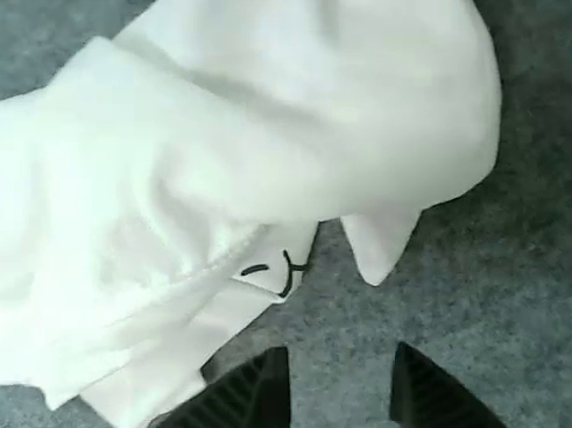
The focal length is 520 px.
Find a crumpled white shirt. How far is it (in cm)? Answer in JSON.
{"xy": [217, 156], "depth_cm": 14.9}
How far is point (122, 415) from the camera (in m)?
0.201
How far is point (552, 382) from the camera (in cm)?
18.9
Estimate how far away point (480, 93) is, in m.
0.159
